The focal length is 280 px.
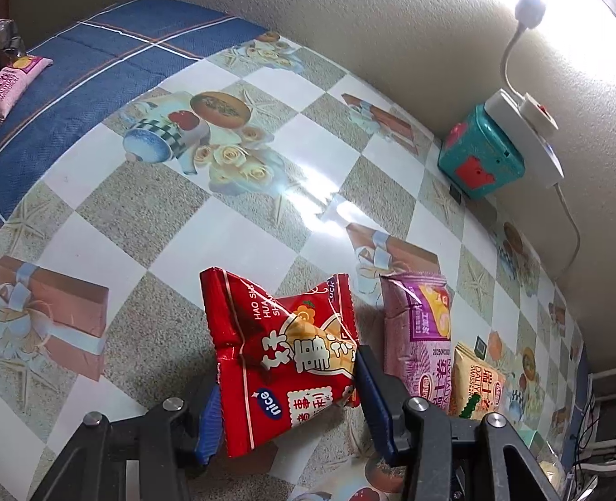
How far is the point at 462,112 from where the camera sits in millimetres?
277

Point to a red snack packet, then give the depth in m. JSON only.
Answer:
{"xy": [285, 358], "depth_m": 0.094}

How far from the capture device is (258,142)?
7.60 inches

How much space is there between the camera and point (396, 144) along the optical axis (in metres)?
0.266

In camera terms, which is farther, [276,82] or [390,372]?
[276,82]

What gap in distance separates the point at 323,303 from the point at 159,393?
0.093m

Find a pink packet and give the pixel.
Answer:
(7,89)

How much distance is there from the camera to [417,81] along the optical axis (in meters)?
0.275

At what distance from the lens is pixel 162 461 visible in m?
0.045

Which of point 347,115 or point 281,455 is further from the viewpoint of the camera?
point 347,115

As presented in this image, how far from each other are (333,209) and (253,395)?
0.453 feet

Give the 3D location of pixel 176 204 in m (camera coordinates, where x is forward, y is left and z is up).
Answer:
(0.151, 0.077, 0.029)

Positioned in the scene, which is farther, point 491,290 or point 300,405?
point 491,290

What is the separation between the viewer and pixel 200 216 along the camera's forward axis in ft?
0.504

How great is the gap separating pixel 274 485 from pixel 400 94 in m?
0.399

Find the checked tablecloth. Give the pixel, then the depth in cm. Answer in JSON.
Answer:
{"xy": [121, 205], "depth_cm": 13.6}

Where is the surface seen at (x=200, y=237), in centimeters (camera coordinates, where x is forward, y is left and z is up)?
(14.9, 6.0, 0.8)

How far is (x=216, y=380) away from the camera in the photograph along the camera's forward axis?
3.30 inches

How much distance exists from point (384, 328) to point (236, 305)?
4.46 inches

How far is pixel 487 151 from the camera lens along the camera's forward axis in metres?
0.231
